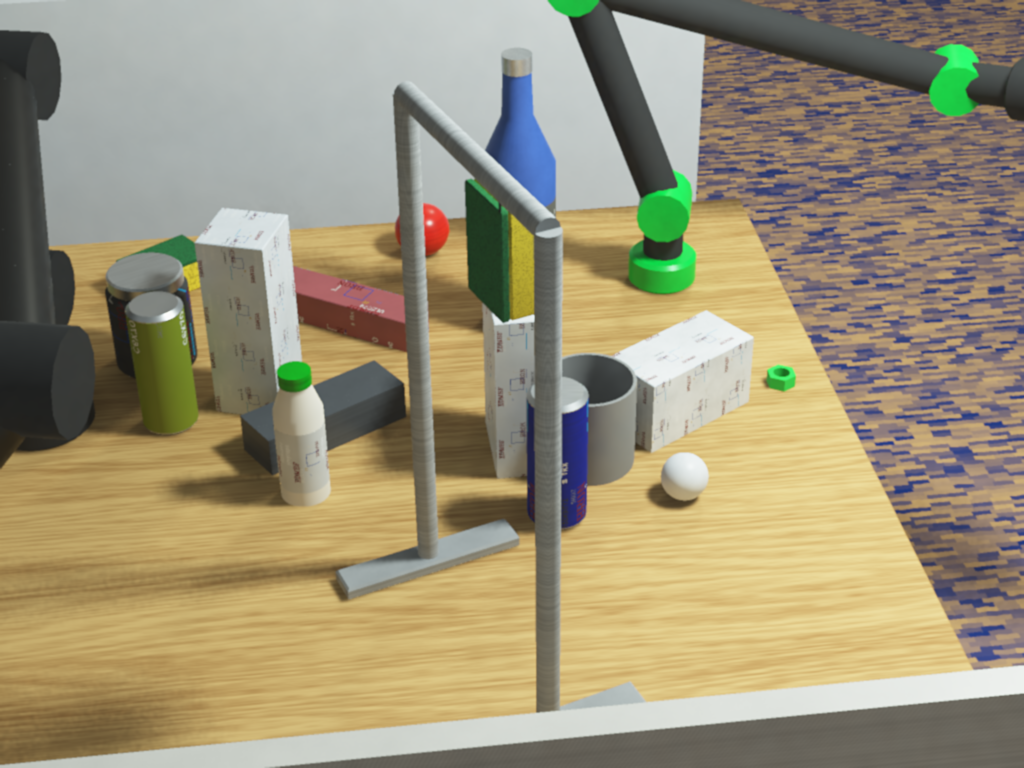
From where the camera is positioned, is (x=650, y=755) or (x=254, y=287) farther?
(x=254, y=287)

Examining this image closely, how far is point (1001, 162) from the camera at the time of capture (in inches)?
138.04

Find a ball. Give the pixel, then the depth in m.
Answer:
(684, 476), 1.518 m

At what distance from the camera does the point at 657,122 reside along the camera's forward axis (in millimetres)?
2247

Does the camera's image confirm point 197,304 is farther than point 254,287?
Yes

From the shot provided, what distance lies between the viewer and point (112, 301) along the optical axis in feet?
5.48

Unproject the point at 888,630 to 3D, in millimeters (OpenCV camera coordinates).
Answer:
(309, 202, 1399)

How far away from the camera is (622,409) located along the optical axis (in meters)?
1.53

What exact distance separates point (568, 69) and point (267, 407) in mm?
784

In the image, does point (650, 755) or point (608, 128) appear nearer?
point (650, 755)

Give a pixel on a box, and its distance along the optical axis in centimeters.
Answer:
[507, 390], 152.0 centimeters

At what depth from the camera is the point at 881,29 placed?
4.09 m

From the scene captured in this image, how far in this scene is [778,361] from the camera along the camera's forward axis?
68.17 inches

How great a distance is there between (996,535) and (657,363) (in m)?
1.11

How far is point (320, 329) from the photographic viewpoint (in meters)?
1.79

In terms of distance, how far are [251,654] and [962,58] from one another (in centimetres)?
97.6

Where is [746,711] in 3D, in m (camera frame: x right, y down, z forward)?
(0.125, 0.174, 0.908)

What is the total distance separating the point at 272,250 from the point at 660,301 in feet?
1.51

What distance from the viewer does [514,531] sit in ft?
4.90
